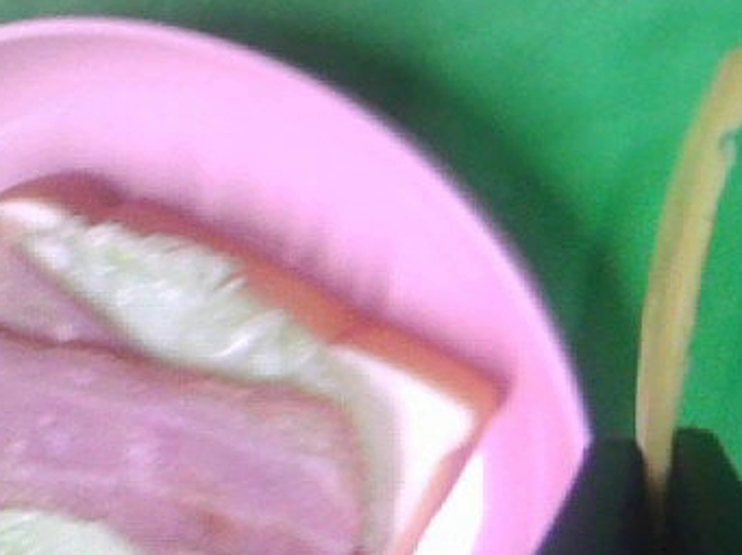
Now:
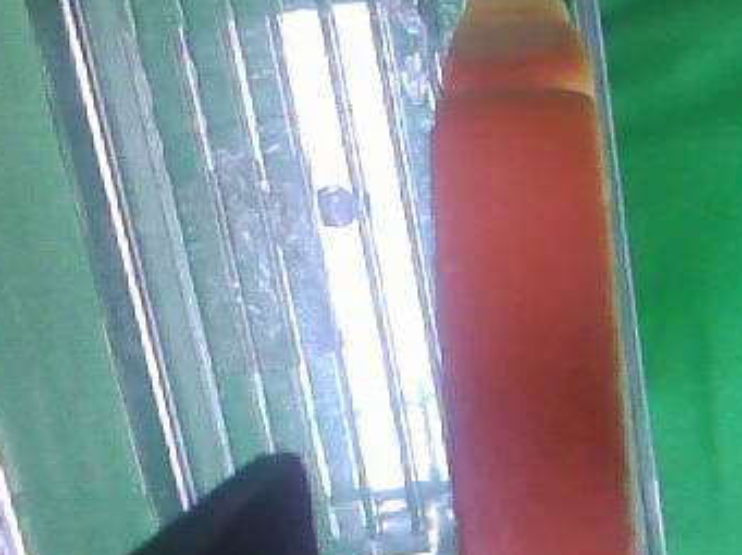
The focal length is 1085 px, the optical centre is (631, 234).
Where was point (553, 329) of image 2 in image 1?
out of view
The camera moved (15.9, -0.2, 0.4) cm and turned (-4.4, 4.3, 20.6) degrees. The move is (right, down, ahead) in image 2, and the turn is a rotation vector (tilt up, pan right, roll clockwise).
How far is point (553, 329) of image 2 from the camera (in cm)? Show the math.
Same point in image 1: out of view, so can't triangulate
Depth: about 12.8 cm
